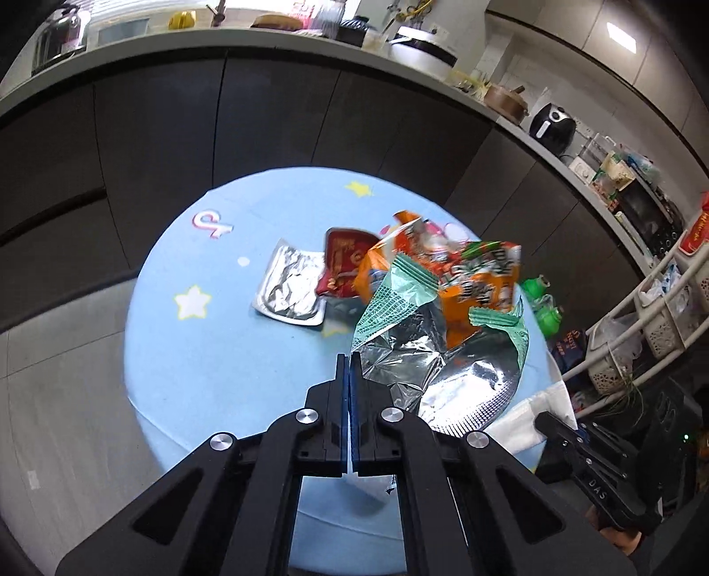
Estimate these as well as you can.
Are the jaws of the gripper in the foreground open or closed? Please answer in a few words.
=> Almost fully closed
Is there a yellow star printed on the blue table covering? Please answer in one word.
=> Yes
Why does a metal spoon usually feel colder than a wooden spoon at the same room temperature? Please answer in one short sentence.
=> Metal conducts heat away from the hand faster than wood does.
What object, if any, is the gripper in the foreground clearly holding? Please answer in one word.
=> Nothing
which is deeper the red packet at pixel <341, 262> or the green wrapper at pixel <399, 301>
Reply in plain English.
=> Of the red packet at pixel <341, 262> and the green wrapper at pixel <399, 301>, the one sitting further away is the red packet.
